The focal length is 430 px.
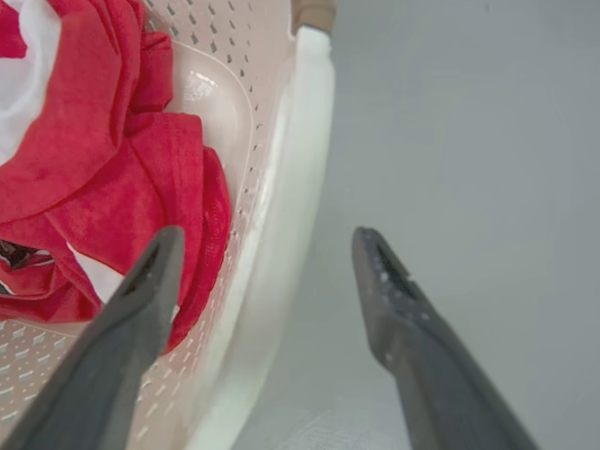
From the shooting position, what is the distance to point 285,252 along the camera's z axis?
10.7 centimetres

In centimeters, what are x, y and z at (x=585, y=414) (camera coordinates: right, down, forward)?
(17.7, 11.8, 28.1)

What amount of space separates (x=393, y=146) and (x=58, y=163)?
0.618 feet

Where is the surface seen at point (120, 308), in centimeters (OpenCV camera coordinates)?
(-3.4, 1.6, 7.7)

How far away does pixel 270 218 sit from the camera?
0.347 feet

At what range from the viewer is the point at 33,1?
0.162 metres

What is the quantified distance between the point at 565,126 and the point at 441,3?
0.353 ft

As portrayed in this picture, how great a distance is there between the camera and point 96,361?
0.067 metres

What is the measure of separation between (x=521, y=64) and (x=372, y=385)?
0.219 meters

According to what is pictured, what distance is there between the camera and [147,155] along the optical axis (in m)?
0.220

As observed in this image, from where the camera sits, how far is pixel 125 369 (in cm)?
6.9

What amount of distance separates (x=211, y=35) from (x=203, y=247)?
0.116m

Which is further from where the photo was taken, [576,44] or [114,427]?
[576,44]

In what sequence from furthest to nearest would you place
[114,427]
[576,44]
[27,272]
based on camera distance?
[576,44] > [27,272] > [114,427]

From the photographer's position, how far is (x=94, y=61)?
0.178 metres

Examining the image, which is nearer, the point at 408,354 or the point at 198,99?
the point at 408,354

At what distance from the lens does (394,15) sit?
0.266 metres

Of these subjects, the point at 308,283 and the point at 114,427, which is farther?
the point at 308,283

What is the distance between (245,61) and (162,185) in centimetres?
7.9

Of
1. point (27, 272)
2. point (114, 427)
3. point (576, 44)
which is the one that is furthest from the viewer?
point (576, 44)

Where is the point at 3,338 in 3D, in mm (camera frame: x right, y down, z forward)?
(-165, 63, 222)

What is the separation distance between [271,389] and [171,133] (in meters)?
0.168

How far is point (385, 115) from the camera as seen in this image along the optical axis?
269 mm
